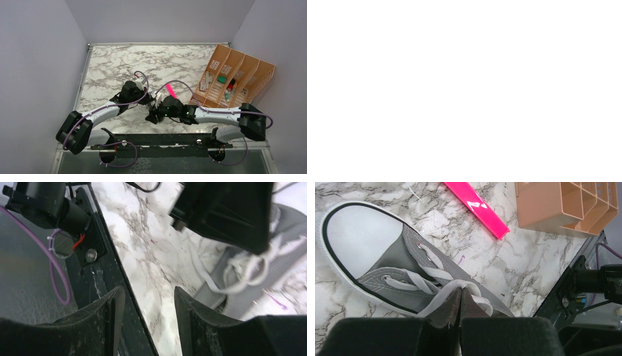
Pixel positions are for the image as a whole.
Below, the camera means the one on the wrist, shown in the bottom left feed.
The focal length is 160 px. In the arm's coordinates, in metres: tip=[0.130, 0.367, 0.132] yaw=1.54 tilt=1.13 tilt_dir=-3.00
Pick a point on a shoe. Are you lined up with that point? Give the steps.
Shoe: at (289, 229)
Where the gripper would land if lowered straight down: (177, 296)
Error right in the image ≈ 0.145 m
Error up in the image ≈ 0.068 m
Image right, in the arm's axes = (cos(yaw), sin(yaw)) = (cos(1.54), sin(1.54)) = (0.031, 1.000)
Image up, in the arm's axes = (-sin(yaw), cos(yaw)) = (-1.000, 0.031)
Move = error right * image right + error up * image up = 0.145 * (0.031, 1.000) + 0.068 * (-1.000, 0.031) = (-0.064, 0.147) m
New position = tip + move = (0.130, 0.367) + (-0.064, 0.147) = (0.066, 0.514) m
Length of the move = sqrt((-0.064)^2 + 0.147^2) = 0.160 m
Lined up (within 0.02 m)? 0.160 >= 0.02, so no
